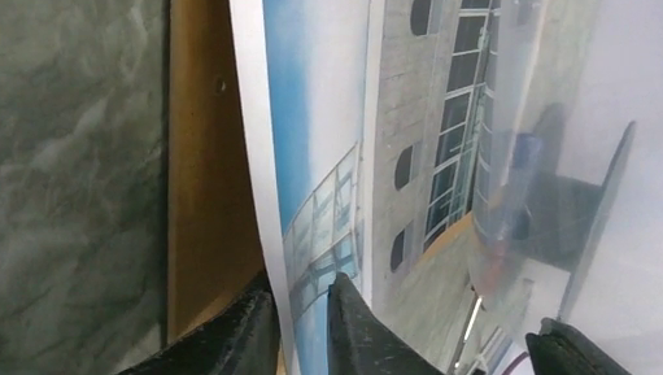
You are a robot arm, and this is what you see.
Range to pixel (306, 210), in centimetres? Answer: Roughly 16.7 centimetres.
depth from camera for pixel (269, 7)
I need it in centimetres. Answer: 13.1 centimetres from the camera.
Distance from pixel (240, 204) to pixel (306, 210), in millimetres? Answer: About 22 millimetres, straight-line.
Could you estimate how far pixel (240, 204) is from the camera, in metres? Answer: Roughly 0.155 metres from the viewpoint.
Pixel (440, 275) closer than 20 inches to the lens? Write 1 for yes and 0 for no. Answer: 1
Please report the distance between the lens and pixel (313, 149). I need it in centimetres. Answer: Estimated at 16.3 centimetres.
